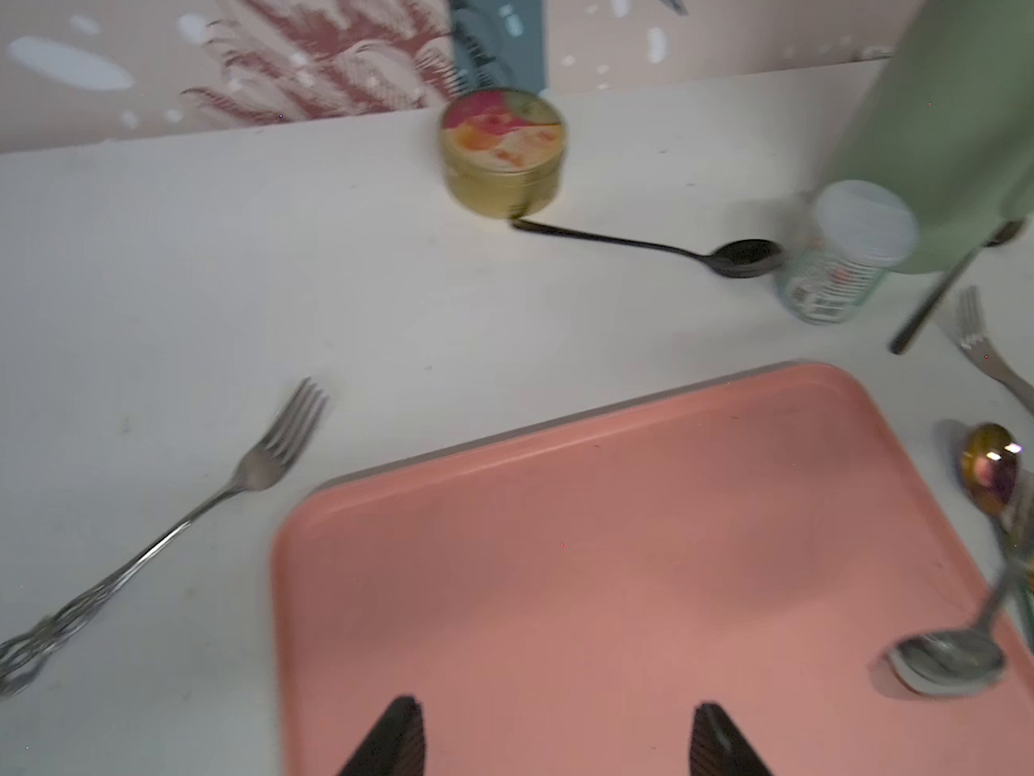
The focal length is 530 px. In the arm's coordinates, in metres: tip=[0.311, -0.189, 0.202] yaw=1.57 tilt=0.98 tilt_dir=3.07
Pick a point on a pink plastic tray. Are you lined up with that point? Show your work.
Pink plastic tray: pixel (579, 578)
Where the gripper would land, going straight down: (522, 732)
Gap right in the picture: about 0.030 m
Gap up in the picture: about 0.071 m
Picture right, in the arm's axes = (cos(yaw), sin(yaw)) = (cos(1.57), sin(1.57)) = (0.001, 1.000)
Picture up, in the arm's axes = (-sin(yaw), cos(yaw)) = (-1.000, 0.001)
Move = gap right * picture right + gap up * picture up = 0.030 * (0.001, 1.000) + 0.071 * (-1.000, 0.001) = (-0.071, 0.030) m
Goal = tip + move = (0.311, -0.189) + (-0.071, 0.030) = (0.240, -0.159) m
Distance to move = sqrt((-0.071)^2 + 0.030^2) = 0.077 m
Lined up (within 0.02 m)? 0.077 >= 0.02, so no
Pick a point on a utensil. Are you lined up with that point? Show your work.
Utensil: pixel (10, 666)
Where the gripper would land, going straight down: (522, 732)
Gap right in the picture: about -0.246 m
Gap up in the picture: about 0.026 m
Picture right, in the arm's axes = (cos(yaw), sin(yaw)) = (cos(1.57), sin(1.57)) = (0.001, 1.000)
Picture up, in the arm's axes = (-sin(yaw), cos(yaw)) = (-1.000, 0.001)
Move = gap right * picture right + gap up * picture up = -0.246 * (0.001, 1.000) + 0.026 * (-1.000, 0.001) = (-0.026, -0.246) m
Goal = tip + move = (0.311, -0.189) + (-0.026, -0.246) = (0.285, -0.435) m
Distance to move = sqrt((-0.026)^2 + (-0.246)^2) = 0.247 m
Lined up (within 0.02 m)? 0.247 >= 0.02, so no
